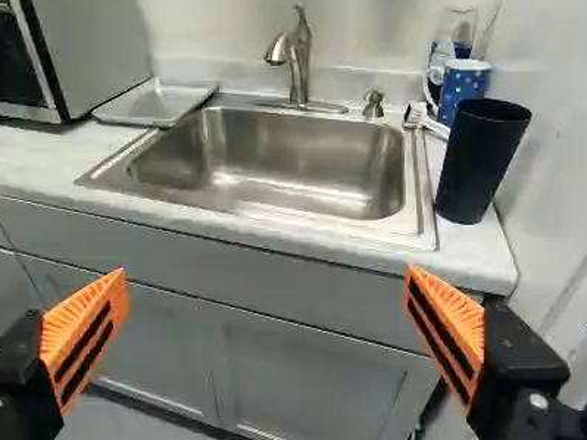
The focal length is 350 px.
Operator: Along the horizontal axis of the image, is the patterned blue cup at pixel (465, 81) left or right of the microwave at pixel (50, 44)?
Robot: Right.
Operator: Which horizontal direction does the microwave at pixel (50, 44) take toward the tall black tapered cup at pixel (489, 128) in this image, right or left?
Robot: Right.
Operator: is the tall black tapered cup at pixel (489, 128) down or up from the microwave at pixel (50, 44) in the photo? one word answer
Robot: Down.
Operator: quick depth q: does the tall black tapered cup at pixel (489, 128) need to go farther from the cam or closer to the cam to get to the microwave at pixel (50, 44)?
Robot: Farther.
